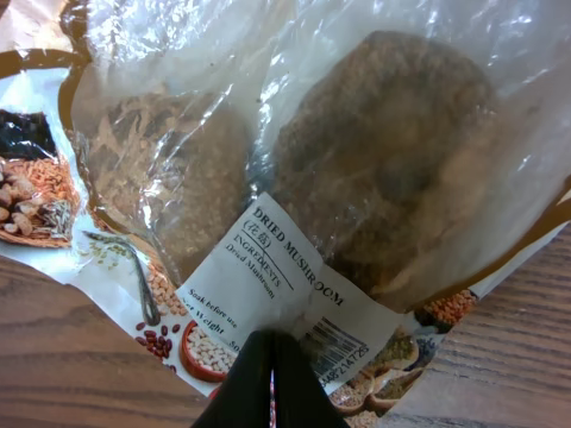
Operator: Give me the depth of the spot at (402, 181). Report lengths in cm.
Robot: 9.3 centimeters
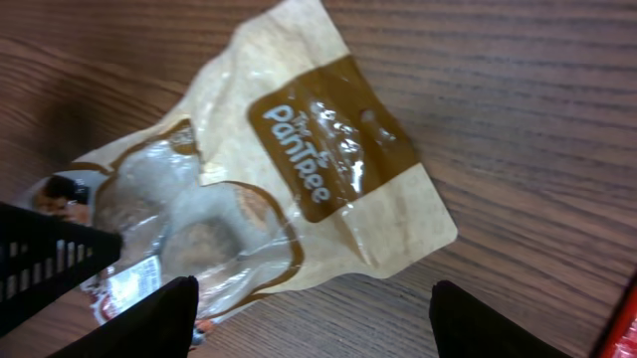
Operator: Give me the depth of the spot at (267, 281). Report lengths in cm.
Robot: 19.2 centimeters
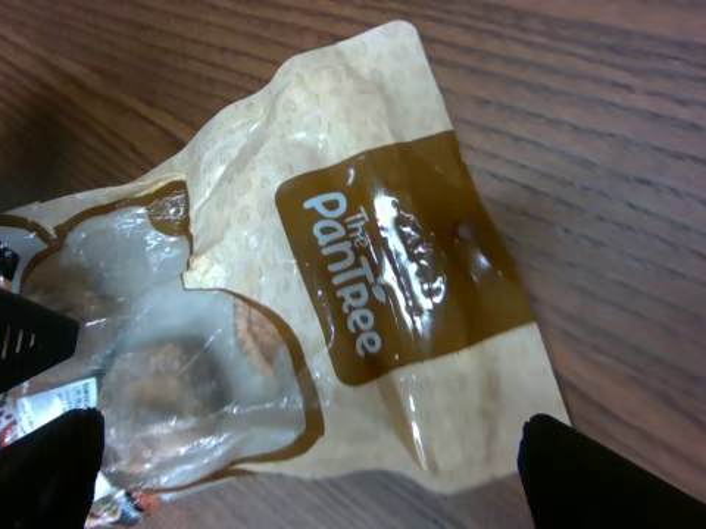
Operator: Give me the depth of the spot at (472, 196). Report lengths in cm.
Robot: 17.0 centimeters
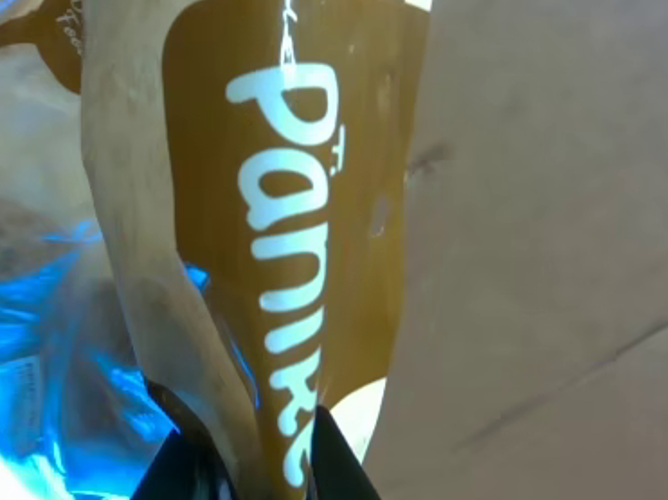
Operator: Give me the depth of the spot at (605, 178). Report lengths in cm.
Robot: 21.0 centimeters
